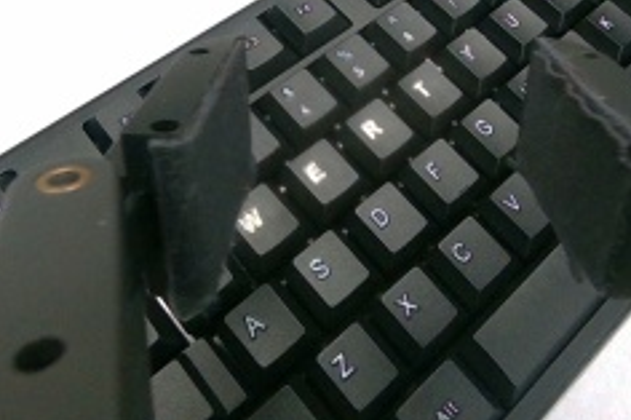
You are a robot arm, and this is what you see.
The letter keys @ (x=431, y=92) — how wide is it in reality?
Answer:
0.016 m
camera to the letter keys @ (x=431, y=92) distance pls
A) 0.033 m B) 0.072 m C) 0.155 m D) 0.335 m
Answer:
C)
